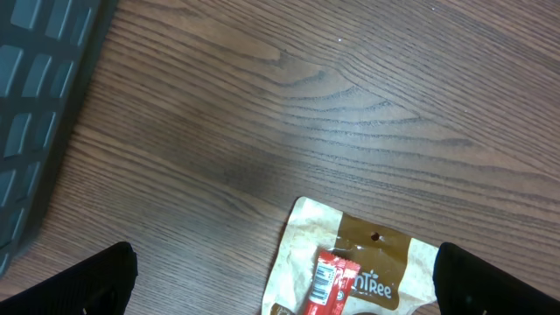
If the gripper must move toward the red wrapper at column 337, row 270, should it shift right or left in this view?
Answer: Right.
Which side border of the image, left or right, has less space between it and the brown snack pouch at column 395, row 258?
Answer: Right.
When laying out callouts, which side of the red wrapper, left or right, is farther from the gripper?
Answer: Right.
If the brown snack pouch were pushed to the right in the image, would it end up nearer the photo's centre?
Answer: No.
